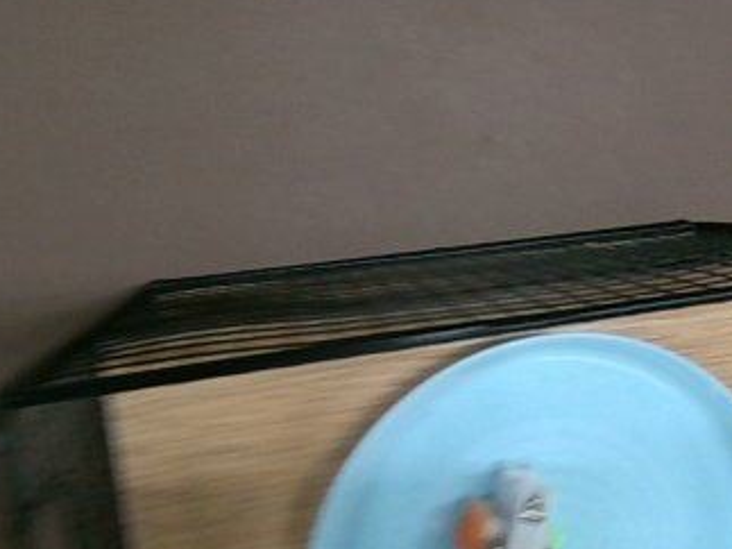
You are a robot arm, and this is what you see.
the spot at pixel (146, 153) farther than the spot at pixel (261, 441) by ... 14.3 cm
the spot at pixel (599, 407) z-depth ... 32.4 cm
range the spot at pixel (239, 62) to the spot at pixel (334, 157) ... 6.8 cm
